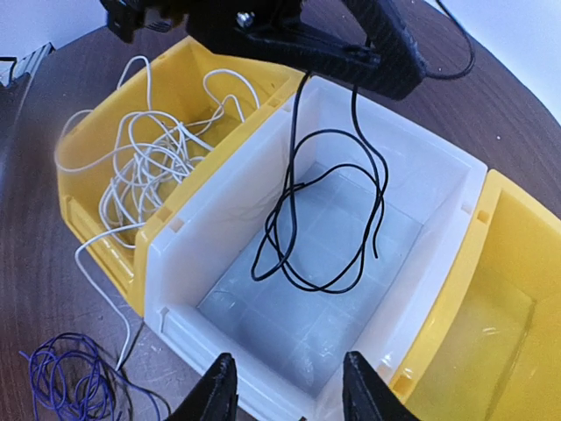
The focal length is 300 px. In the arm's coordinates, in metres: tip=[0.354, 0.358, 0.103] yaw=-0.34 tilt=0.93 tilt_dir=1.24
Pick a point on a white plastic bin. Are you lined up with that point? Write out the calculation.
White plastic bin: pixel (289, 337)
Spot straight below the gripper: (292, 365)
Error right in the image ≈ -0.001 m
Error up in the image ≈ 0.019 m
Image right, in the arm's axes = (cos(yaw), sin(yaw)) = (cos(-0.34), sin(-0.34)) = (0.943, -0.333)
Image up, in the arm's axes = (-sin(yaw), cos(yaw)) = (0.333, 0.943)
Move = error right × image right + error up × image up = -0.001 × (0.943, -0.333) + 0.019 × (0.333, 0.943) = (0.005, 0.018) m
Target = tip + move = (0.354, 0.358) + (0.005, 0.018) = (0.359, 0.376) m
Length of the move = √(0.005² + 0.018²) = 0.019 m
Lined up (within 0.02 m)? 0.019 < 0.02, so yes
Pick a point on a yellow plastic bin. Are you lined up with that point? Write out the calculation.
Yellow plastic bin: pixel (180, 69)
Spot straight below the gripper: (292, 365)
Error right in the image ≈ -0.083 m
Error up in the image ≈ 0.204 m
Image right, in the arm's axes = (cos(yaw), sin(yaw)) = (cos(-0.34), sin(-0.34)) = (0.943, -0.333)
Image up, in the arm's axes = (-sin(yaw), cos(yaw)) = (0.333, 0.943)
Move = error right × image right + error up × image up = -0.083 × (0.943, -0.333) + 0.204 × (0.333, 0.943) = (-0.010, 0.220) m
Target = tip + move = (0.354, 0.358) + (-0.010, 0.220) = (0.344, 0.578) m
Length of the move = √((-0.010)² + 0.220²) = 0.220 m
Lined up (within 0.02 m)? 0.220 ≥ 0.02, so no
